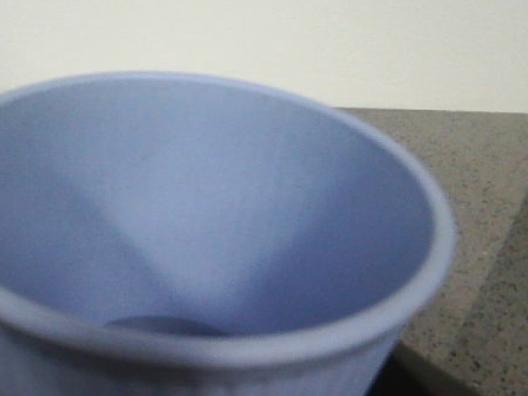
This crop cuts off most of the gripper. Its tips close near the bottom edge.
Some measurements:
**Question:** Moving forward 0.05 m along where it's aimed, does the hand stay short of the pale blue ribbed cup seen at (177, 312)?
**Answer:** No

